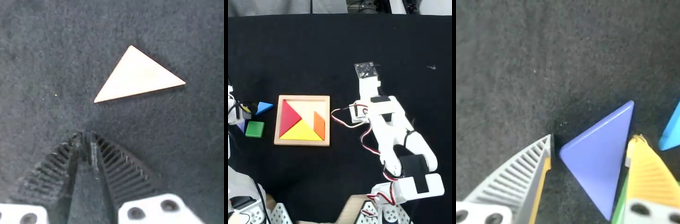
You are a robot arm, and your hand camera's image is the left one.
the pale triangle @ column 138, row 76 depth: 116 millimeters
Euclidean distance the spot at pixel column 209, row 189 to the pale triangle @ column 138, row 76: 82 millimeters
viewer distance to the spot at pixel column 106, row 151: 107 millimeters
the spot at pixel column 94, row 16 z-depth: 113 millimeters
